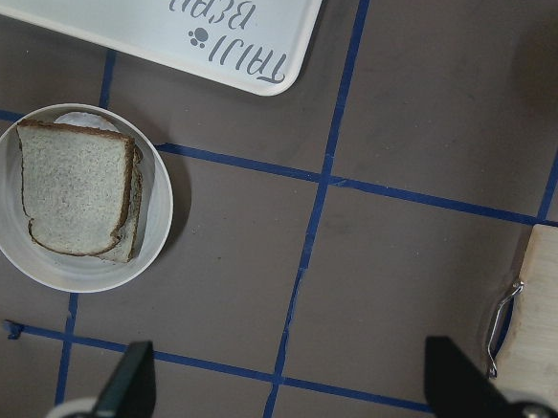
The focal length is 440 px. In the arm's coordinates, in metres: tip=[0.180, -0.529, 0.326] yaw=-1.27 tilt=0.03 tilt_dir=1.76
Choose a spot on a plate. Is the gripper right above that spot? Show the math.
Plate: pixel (3, 237)
Spot straight below the gripper: (274, 214)
Gap right in the picture ≈ -0.291 m
Gap up in the picture ≈ -0.020 m
Picture right, in the arm's axes = (cos(yaw), sin(yaw)) = (cos(-1.27), sin(-1.27)) = (0.296, -0.955)
Picture up, in the arm's axes = (-sin(yaw), cos(yaw)) = (0.955, 0.296)
Move = gap right × picture right + gap up × picture up = -0.291 × (0.296, -0.955) + (-0.020) × (0.955, 0.296) = (-0.105, 0.272) m
Target = tip + move = (0.180, -0.529) + (-0.105, 0.272) = (0.075, -0.257) m
Length of the move = √((-0.105)² + 0.272²) = 0.292 m
Lined up (within 0.02 m)? 0.292 ≥ 0.02, so no
